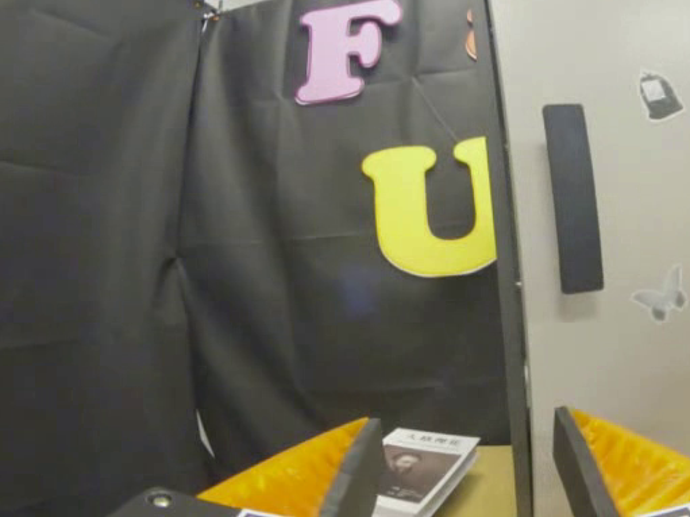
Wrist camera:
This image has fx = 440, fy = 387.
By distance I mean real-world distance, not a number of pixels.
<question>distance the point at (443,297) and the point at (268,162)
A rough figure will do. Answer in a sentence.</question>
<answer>The estimated distance from the point at (268,162) to the point at (443,297) is 558 millimeters.</answer>
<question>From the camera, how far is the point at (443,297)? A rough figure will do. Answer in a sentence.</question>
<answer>The z-distance from the camera to the point at (443,297) is 890 millimeters.</answer>
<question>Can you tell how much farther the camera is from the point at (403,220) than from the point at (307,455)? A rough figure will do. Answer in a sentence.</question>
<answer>The point at (403,220) is more remote from the camera than the point at (307,455) by 788 millimeters.</answer>
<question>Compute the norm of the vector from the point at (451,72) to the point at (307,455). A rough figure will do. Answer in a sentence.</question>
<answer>The segment joining the point at (451,72) and the point at (307,455) has a length of 992 millimeters.</answer>
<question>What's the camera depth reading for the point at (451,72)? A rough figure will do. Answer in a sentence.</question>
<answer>The point at (451,72) appears at a camera distance of 901 millimeters.</answer>
